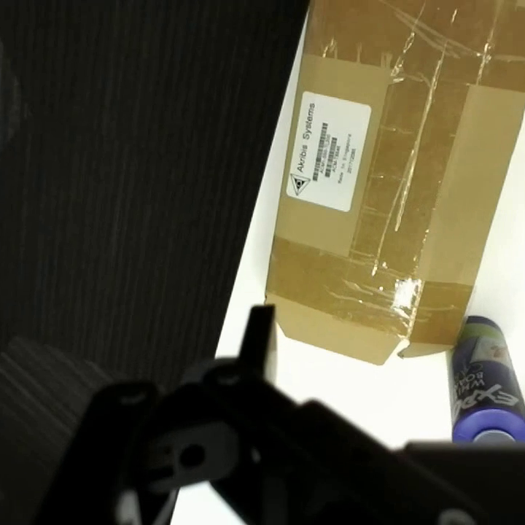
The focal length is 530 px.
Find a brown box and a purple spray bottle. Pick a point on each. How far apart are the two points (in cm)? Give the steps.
Brown box: at (394, 167), depth ≈ 37.5 cm
Purple spray bottle: at (488, 380), depth ≈ 35.6 cm
Offset across the image ≈ 15.7 cm
Depth offset = 37.5 - 35.6 = 1.9 cm
Total distance = √(offset across the image² + depth offset²) = √(15.7² + 1.9²) = 15.8 cm
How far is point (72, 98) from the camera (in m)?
1.285
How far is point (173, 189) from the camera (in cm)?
132.2
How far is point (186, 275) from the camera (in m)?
1.398
